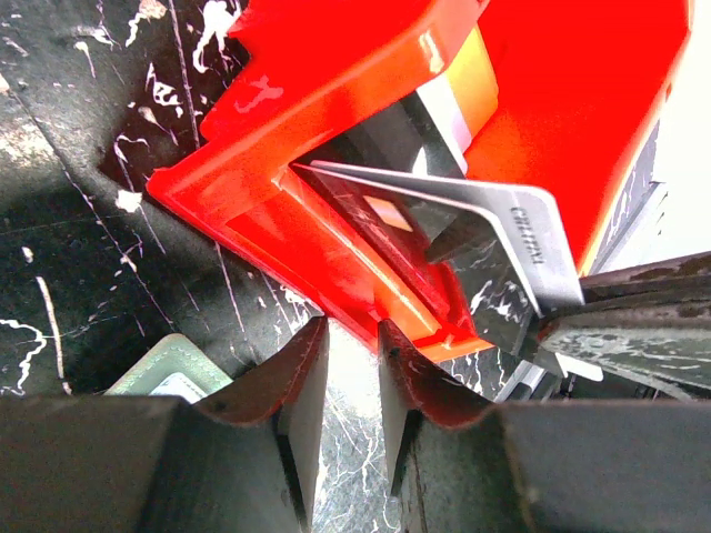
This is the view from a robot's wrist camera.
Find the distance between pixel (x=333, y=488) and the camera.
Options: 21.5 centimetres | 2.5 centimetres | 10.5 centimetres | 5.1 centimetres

21.5 centimetres

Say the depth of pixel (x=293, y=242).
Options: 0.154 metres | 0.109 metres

0.109 metres

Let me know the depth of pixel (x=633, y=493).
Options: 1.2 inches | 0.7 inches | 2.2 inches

1.2 inches

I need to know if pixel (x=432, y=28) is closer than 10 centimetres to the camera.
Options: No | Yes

Yes

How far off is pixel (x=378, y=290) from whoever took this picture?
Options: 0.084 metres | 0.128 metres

0.128 metres

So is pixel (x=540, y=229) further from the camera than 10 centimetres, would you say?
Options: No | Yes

No

